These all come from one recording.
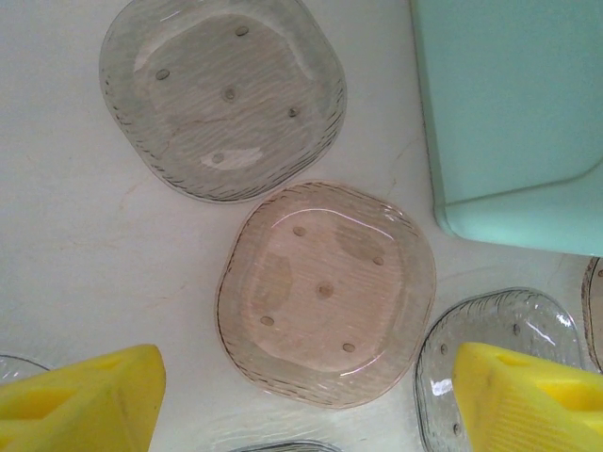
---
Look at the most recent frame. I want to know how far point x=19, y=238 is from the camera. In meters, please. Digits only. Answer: 0.23
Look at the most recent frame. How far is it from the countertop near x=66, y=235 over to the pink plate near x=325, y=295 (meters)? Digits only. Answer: 0.17
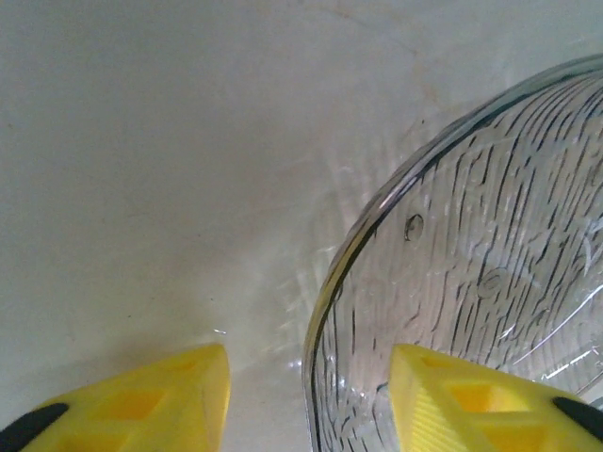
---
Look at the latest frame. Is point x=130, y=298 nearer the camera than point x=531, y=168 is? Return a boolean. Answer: True
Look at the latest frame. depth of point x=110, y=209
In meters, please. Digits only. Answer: 0.06
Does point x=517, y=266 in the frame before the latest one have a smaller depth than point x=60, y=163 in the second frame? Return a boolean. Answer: False
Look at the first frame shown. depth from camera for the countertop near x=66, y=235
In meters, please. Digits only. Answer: 0.23
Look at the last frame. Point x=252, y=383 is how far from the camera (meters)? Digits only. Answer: 0.10
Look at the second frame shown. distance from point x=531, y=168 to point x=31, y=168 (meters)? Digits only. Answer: 0.11
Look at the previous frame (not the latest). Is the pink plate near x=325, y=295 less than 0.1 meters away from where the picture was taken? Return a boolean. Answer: False
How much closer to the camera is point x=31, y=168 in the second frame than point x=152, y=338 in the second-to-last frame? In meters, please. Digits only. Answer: 0.18
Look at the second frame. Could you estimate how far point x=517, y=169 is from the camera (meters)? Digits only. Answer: 0.10
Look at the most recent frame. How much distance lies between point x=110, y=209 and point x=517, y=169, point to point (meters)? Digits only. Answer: 0.10
